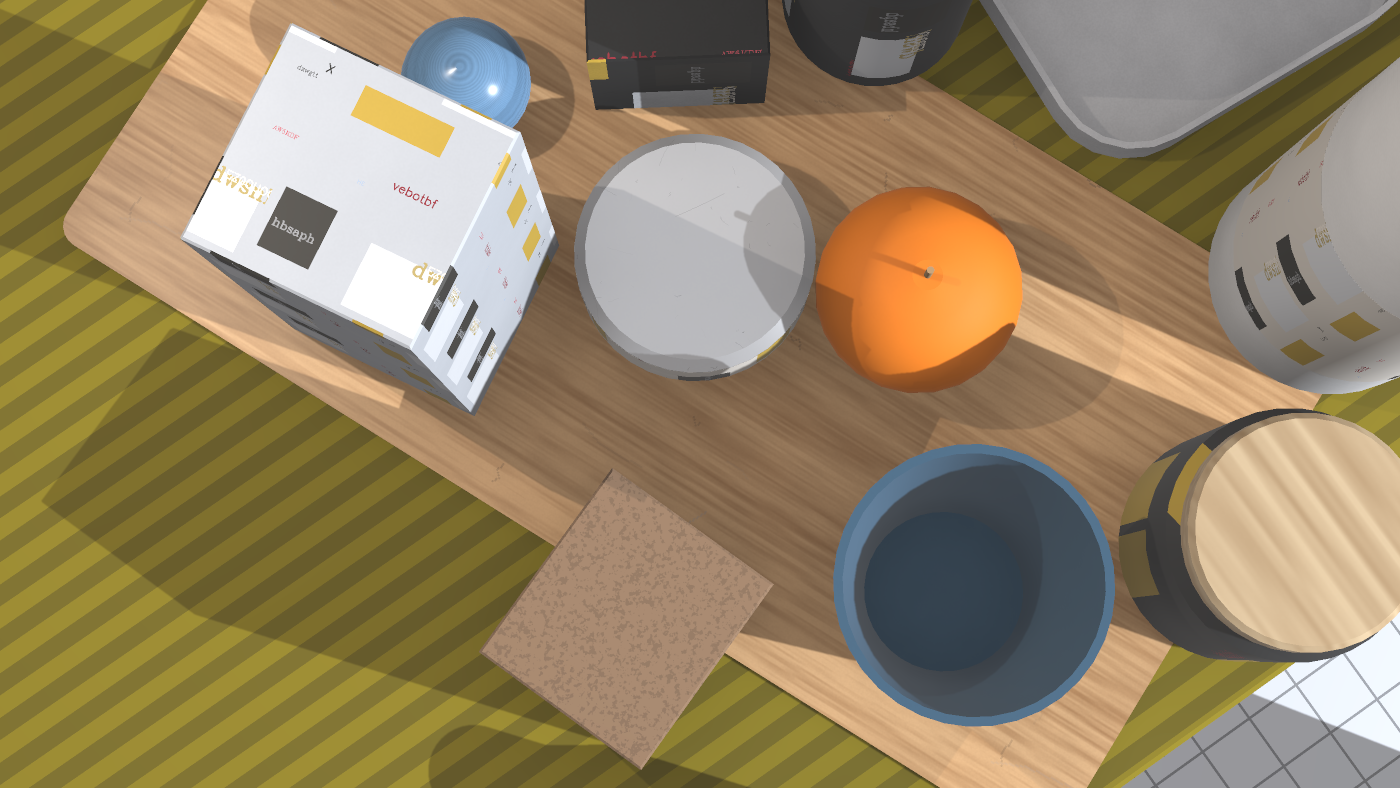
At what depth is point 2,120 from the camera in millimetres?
861

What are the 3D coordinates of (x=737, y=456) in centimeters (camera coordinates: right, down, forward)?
(1.4, 2.3, 84.6)

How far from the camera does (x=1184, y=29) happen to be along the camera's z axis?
863 mm

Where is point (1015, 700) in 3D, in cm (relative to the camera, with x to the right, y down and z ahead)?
(10.2, 9.9, 75.4)

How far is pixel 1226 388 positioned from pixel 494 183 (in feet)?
1.035

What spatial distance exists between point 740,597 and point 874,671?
1.91 inches

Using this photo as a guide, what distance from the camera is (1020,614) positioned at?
835mm

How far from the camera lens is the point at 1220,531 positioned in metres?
0.732

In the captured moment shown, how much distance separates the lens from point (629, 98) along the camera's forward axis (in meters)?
0.843

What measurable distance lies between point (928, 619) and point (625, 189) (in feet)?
0.614

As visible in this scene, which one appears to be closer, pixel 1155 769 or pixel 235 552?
pixel 235 552

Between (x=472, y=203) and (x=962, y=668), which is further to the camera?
(x=962, y=668)

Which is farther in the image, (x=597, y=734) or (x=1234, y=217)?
(x=1234, y=217)

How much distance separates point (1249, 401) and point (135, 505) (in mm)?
405

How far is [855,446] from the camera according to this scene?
84.6cm

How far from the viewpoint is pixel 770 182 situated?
0.821m

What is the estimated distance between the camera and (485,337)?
783 mm
